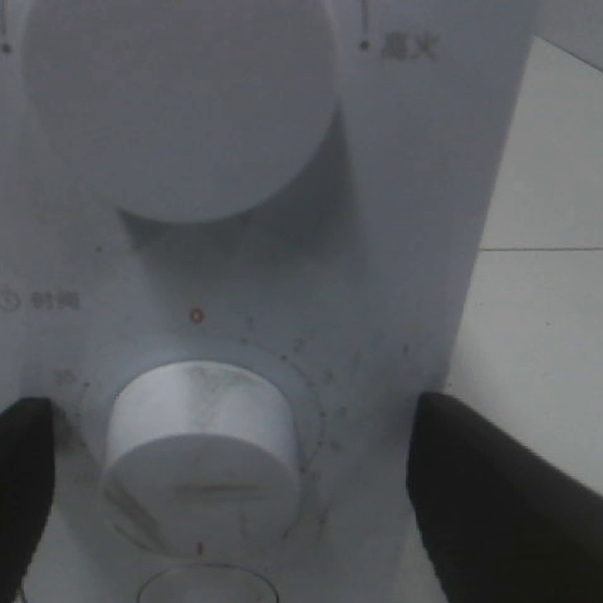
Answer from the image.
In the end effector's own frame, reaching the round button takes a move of 0.007 m to the left, 0.052 m down and 0.015 m forward.
